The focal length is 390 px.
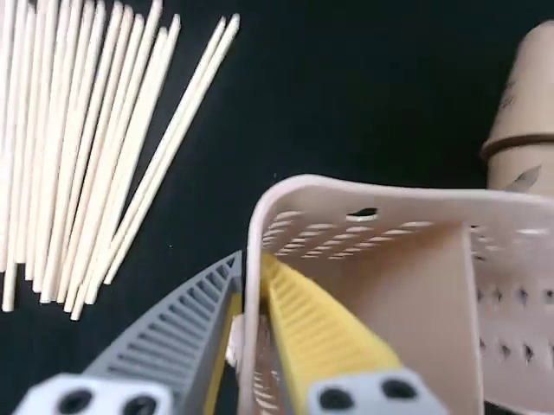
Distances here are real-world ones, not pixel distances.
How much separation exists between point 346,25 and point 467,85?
10.6 cm

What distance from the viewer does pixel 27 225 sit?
267 millimetres

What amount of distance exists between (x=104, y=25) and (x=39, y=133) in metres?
0.092

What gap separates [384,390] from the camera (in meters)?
0.076

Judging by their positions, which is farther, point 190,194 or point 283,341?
point 190,194

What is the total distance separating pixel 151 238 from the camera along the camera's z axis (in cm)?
27.2

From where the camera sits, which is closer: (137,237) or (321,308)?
(321,308)

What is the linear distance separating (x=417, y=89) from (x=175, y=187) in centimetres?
20.0

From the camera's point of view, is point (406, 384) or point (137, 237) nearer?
point (406, 384)

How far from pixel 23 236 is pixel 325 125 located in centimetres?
22.5

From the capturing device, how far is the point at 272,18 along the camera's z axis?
0.310 metres

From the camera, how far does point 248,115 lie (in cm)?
29.3

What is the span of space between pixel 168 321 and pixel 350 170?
0.214 metres

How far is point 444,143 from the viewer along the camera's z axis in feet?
0.979

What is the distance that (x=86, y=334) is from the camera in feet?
0.847

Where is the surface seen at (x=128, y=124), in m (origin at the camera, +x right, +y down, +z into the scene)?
(-0.107, -0.059, 0.284)

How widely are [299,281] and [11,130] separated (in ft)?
0.845

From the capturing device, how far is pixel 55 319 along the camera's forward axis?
10.18 inches

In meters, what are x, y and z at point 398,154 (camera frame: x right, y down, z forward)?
(0.092, -0.039, 0.294)

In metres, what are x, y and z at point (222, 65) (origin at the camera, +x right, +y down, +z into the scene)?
(-0.041, -0.107, 0.298)

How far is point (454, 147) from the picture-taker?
0.299m
